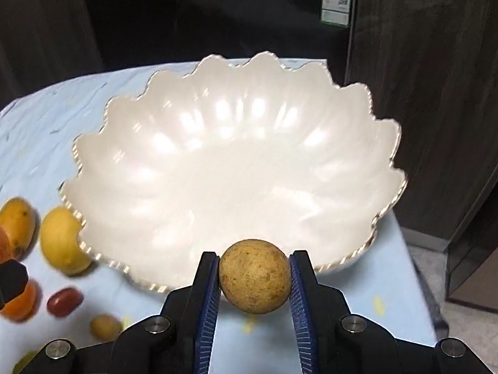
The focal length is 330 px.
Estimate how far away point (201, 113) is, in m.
0.36
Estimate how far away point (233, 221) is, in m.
0.28
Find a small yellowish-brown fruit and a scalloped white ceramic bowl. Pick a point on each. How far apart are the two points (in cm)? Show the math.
Small yellowish-brown fruit: pixel (253, 268), depth ~ 10.5 cm
Scalloped white ceramic bowl: pixel (225, 153), depth ~ 34.2 cm
Gap in the image plane ~ 5.8 cm
Depth gap = 34.2 - 10.5 = 23.7 cm
Straight-line distance = sqrt(gap in the image plane**2 + depth gap**2) = sqrt(5.8**2 + 23.7**2) = 24.4 cm
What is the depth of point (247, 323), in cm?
22.4
